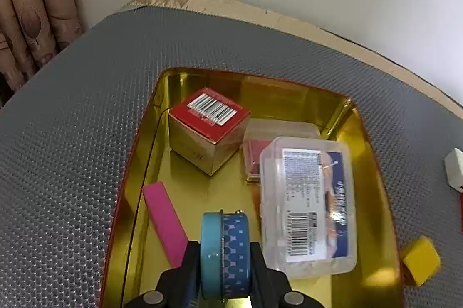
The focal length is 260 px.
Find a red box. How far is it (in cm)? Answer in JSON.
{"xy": [206, 125], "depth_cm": 17.7}
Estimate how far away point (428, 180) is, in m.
0.235
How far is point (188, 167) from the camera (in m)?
0.210
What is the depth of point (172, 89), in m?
0.207
